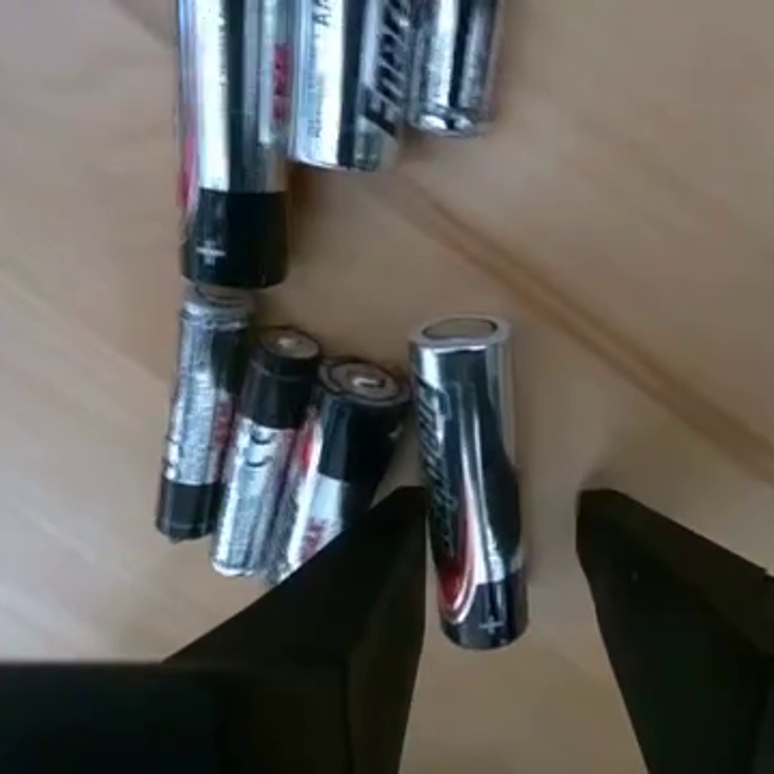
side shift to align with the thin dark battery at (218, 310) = Left 44 millimetres
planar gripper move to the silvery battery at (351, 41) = Left 22 millimetres / up 66 millimetres
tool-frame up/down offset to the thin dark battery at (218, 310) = Up 33 millimetres
